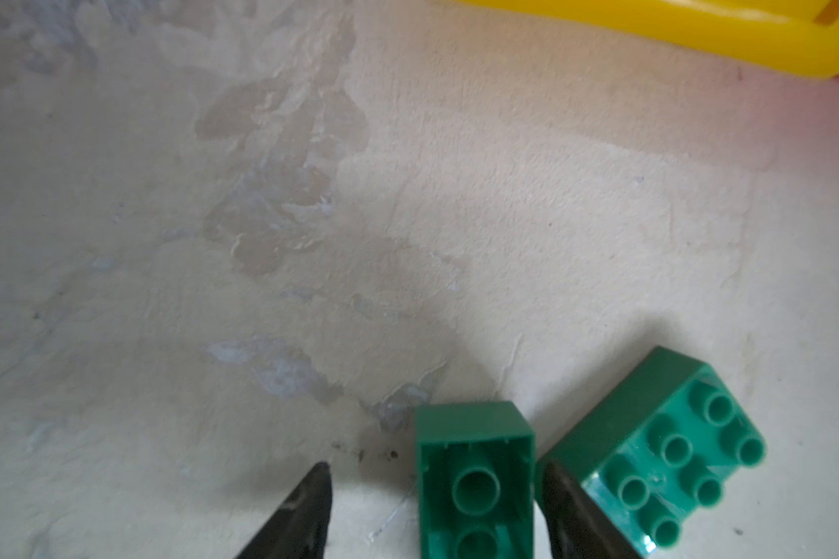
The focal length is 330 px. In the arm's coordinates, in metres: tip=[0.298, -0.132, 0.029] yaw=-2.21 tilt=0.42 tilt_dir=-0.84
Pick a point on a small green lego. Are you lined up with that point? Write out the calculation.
Small green lego: pixel (475, 492)
Going straight down, the gripper lands at: (433, 477)
Gap right in the image ~ 0.012 m
Gap up in the image ~ -0.002 m
Image right, in the arm's axes = (cos(yaw), sin(yaw)) = (cos(-2.21), sin(-2.21)) = (-0.597, -0.803)
Image up, in the arm's axes = (-sin(yaw), cos(yaw)) = (0.803, -0.597)
Move = gap right * image right + gap up * image up = 0.012 * (-0.597, -0.803) + (-0.002) * (0.803, -0.597) = (-0.009, -0.008) m
Goal = tip + move = (0.298, -0.132) + (-0.009, -0.008) = (0.289, -0.140) m
Length of the move = sqrt((-0.009)**2 + (-0.008)**2) = 0.012 m
Lined up (within 0.02 m)? 0.012 < 0.02, so yes
